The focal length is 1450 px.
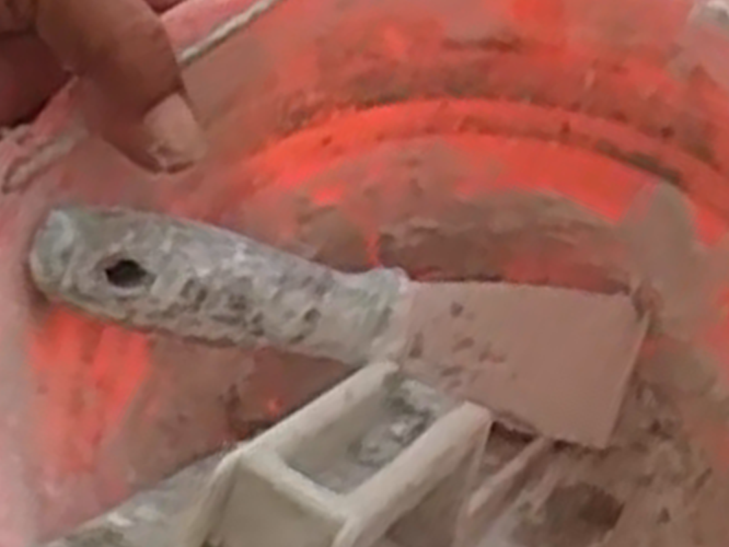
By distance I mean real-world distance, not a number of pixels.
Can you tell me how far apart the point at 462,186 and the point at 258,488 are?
0.19 metres

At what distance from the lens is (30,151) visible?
1.171 ft

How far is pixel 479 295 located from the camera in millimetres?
419

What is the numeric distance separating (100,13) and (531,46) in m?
0.12

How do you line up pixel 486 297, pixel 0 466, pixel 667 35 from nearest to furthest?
pixel 0 466 < pixel 667 35 < pixel 486 297

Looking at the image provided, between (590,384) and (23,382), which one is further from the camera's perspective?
(590,384)

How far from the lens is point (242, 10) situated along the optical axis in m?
0.38

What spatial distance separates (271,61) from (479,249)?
10.8 cm

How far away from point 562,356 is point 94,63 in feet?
0.57

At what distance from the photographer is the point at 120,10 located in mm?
346

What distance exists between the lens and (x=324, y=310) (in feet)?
1.27

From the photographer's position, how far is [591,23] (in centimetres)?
38.7

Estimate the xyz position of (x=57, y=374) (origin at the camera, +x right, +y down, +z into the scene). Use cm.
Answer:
(-7.9, 2.6, 37.2)

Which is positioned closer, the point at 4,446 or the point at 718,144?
the point at 4,446

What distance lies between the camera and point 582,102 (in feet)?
1.34

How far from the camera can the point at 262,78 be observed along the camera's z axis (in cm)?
40.0

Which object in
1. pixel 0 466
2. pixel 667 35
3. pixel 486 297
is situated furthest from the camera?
pixel 486 297

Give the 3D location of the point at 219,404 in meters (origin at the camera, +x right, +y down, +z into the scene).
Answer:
(-0.045, 0.040, 0.449)

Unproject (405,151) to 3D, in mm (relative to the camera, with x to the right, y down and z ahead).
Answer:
(12, -37, 435)

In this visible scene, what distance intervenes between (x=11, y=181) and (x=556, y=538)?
17.6 centimetres

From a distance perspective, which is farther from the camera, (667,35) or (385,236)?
(385,236)

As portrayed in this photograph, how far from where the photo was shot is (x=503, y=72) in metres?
0.41

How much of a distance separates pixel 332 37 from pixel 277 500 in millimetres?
165
